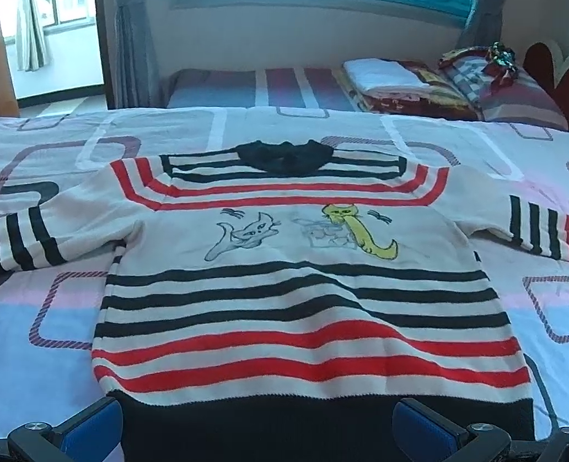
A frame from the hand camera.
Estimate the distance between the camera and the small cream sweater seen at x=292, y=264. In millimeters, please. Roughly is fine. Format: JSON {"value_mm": 448}
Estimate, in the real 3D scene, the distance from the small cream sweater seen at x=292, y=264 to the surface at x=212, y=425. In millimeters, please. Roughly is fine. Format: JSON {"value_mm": 202}
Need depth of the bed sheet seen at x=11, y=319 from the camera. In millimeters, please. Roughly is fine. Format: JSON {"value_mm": 371}
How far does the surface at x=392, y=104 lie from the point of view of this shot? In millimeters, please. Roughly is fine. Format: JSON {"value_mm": 1609}
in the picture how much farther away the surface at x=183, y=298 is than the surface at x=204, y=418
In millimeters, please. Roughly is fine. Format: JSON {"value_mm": 105}
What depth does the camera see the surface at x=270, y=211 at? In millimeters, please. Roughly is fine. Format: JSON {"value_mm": 538}
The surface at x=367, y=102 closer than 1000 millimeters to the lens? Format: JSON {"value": false}
